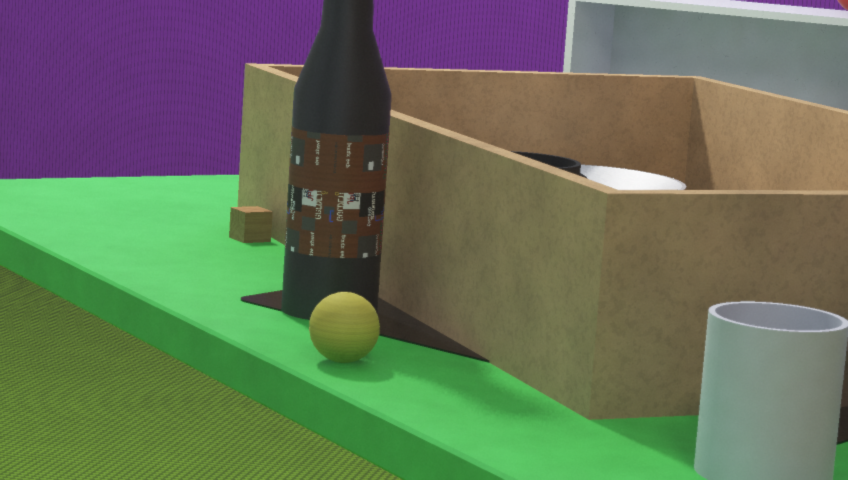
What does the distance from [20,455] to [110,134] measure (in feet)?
4.500

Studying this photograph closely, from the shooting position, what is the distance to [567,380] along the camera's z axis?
3.764 ft

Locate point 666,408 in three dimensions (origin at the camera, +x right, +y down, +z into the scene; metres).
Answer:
(0.129, 0.089, 1.142)

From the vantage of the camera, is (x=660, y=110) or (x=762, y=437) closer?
(x=762, y=437)

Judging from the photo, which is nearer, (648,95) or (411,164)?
(411,164)

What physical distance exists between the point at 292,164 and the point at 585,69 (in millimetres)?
1338

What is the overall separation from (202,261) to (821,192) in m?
0.489

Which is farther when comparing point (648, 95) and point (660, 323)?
point (648, 95)

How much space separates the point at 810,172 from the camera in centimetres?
162.8

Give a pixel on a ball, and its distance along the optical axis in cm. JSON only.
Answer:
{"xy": [344, 327], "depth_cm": 119.3}

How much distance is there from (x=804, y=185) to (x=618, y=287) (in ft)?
1.821

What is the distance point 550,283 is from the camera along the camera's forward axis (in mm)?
1166

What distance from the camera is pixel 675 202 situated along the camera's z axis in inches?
44.14

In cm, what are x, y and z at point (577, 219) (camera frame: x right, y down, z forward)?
(8.1, -1.1, 113.6)

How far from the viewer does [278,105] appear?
1.576 meters

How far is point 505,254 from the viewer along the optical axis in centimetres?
121.8

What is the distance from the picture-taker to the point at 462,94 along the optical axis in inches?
67.24

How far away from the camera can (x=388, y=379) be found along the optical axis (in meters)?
1.183
